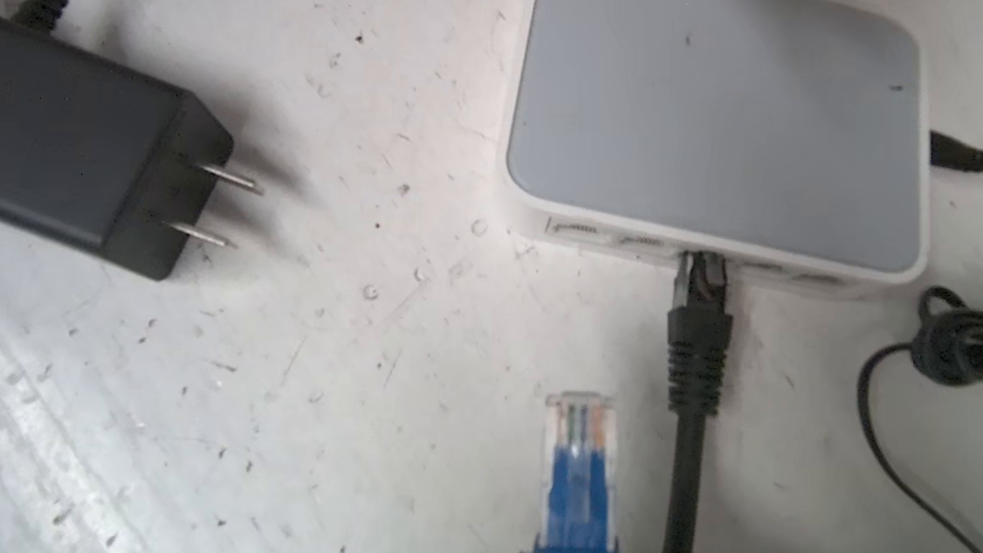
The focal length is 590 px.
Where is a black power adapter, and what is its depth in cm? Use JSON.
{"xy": [21, 127], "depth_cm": 11.0}
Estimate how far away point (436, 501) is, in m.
0.13
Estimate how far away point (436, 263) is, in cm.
14.2
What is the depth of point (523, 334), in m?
0.14
